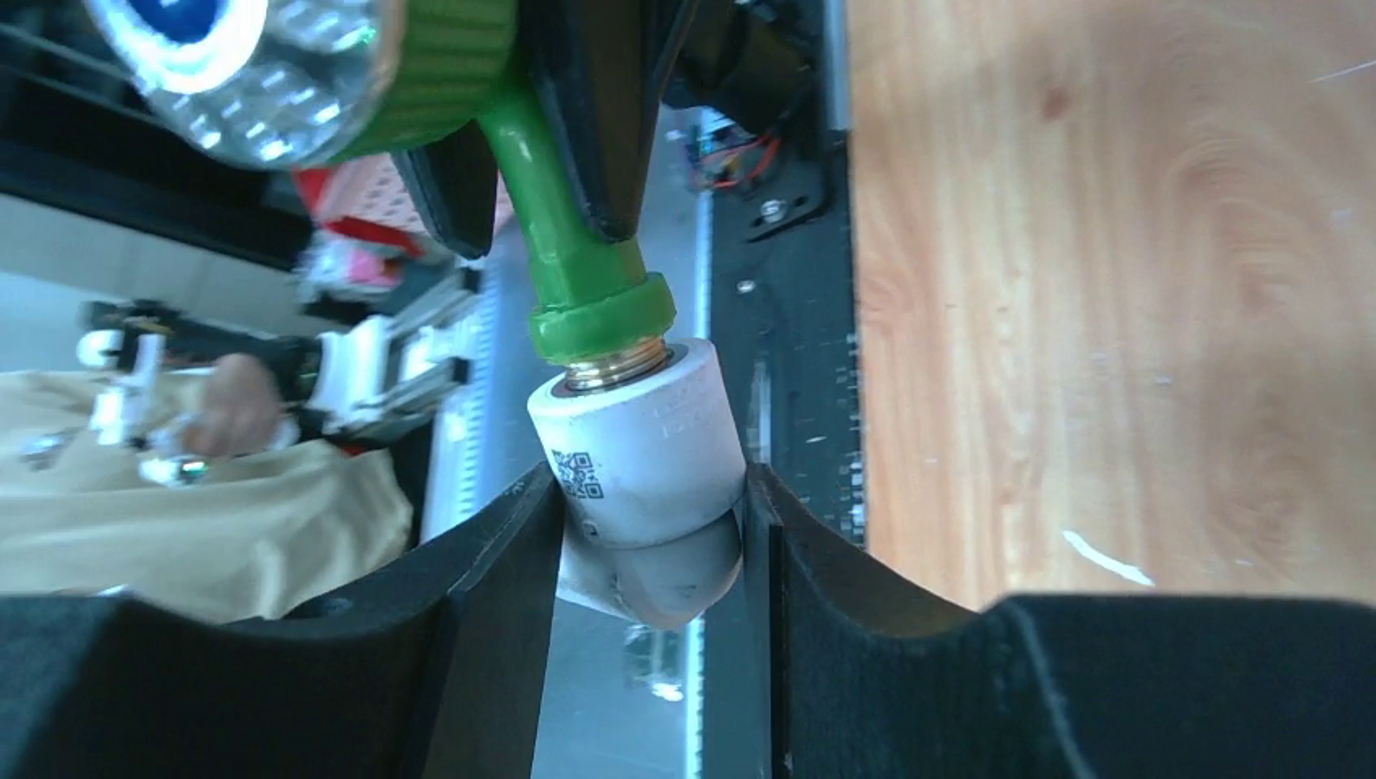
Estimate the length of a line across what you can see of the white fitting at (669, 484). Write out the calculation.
True span ≈ 3.2 cm
Opposite edges: (569, 502), (743, 472)
Apparent span = √((743 - 569)² + (502 - 472)²) = 177 px
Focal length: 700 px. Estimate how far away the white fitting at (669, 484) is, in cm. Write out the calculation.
Depth = focal length · true span / apparent span = 700 · 3.2 / 177 = 12.7 cm
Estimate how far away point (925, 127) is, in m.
0.379
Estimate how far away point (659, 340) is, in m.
0.125
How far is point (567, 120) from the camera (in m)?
0.101
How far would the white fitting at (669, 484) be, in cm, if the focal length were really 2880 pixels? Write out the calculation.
Depth = focal length · true span / apparent span = 2880 · 3.2 / 177 = 52.1 cm
